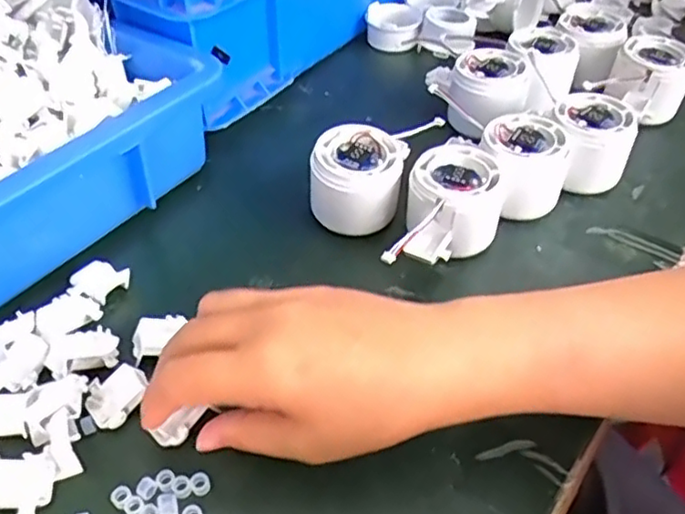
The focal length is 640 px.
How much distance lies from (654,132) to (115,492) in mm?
458

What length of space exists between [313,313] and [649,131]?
36.4 cm

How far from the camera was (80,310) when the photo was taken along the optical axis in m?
0.373

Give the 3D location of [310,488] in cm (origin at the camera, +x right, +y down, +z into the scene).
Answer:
(-1.5, 10.7, 29.9)

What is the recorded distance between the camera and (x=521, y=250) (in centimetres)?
41.7

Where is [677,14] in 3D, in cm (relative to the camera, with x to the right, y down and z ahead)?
(33.9, -24.6, 65.1)

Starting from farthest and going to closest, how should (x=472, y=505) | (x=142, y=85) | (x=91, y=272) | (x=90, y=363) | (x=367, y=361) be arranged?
(x=142, y=85) > (x=91, y=272) > (x=90, y=363) > (x=472, y=505) > (x=367, y=361)

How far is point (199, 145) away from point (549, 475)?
314mm

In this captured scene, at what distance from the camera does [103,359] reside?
0.343 meters

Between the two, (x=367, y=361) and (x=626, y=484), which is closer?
(x=367, y=361)

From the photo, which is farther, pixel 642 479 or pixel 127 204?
pixel 642 479

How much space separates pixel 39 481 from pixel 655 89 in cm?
48.4

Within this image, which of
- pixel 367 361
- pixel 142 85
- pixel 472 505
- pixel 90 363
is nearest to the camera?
pixel 367 361

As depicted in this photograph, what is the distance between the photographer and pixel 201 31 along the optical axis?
443 millimetres

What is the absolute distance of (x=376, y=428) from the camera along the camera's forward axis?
0.267 meters

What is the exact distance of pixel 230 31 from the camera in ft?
1.548

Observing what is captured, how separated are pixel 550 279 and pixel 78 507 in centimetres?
29.6

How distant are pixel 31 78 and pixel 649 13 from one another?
0.573 m

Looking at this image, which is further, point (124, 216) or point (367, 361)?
point (124, 216)

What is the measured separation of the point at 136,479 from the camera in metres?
0.303

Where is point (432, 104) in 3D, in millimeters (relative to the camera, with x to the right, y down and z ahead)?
(71, -120, 506)

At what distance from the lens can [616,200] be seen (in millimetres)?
452

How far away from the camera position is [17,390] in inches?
13.16
